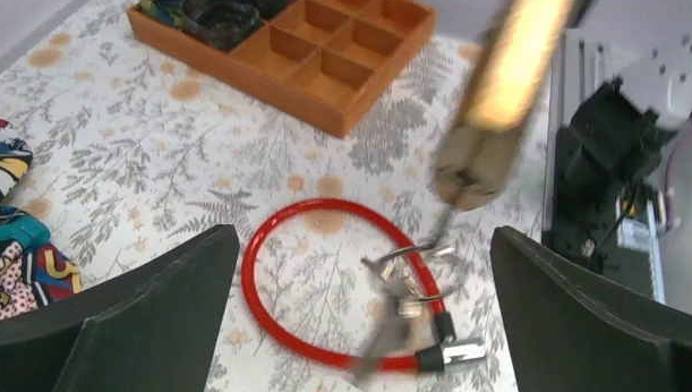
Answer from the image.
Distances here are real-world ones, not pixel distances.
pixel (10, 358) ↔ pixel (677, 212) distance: 66.3 cm
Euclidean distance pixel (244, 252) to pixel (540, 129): 40.8 cm
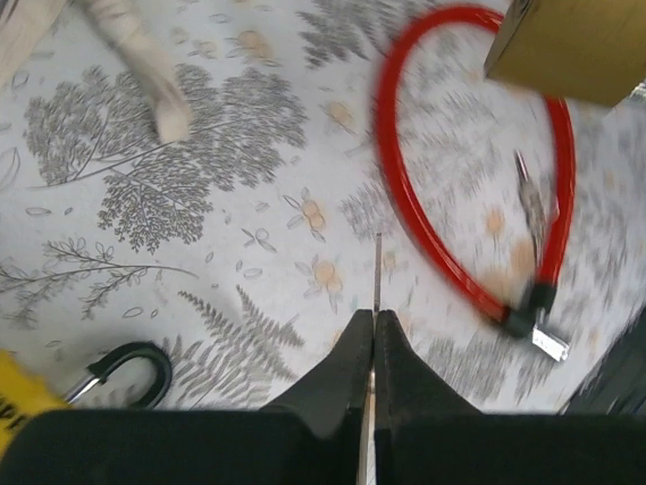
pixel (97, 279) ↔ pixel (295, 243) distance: 9.7 cm
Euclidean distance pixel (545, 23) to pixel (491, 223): 20.3 cm
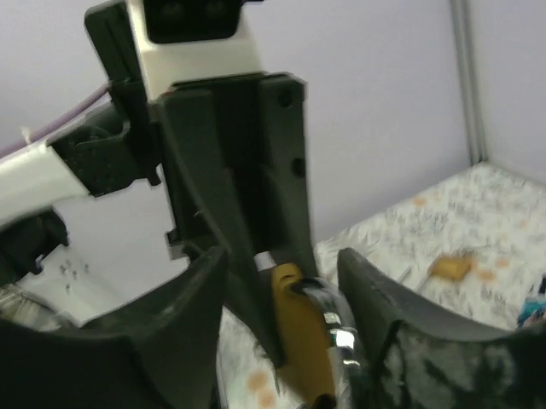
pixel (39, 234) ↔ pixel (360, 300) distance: 45.1 cm
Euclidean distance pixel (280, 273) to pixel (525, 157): 81.9 cm
